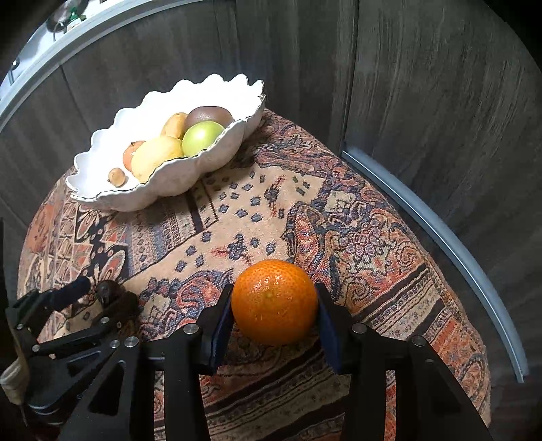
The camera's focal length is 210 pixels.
which way must the yellow fruit @ [157, 150] travel sideways to end up centred in the photo?

right

which direction does the orange @ [273, 296] need to be dragged to reach the white scalloped bowl @ [175, 176], right or left?

left

To put the orange @ [273, 296] at the yellow fruit @ [157, 150], which way in the frame must it move? Answer with up or down.

up

Using the wrist camera's axes, express the position of the green fruit @ [200, 135] relative to the orange @ [273, 296] as left/right, up/down and forward/back distances.

2.8 in to the left, 4.8 in up, 3.4 in forward

The white scalloped bowl @ [175, 176] won't move. To reach it, does the orange @ [273, 296] go up or down in the image?

up

Is the width of the orange @ [273, 296] small enough for fingers that open to 1 in? Reply YES or NO.

NO

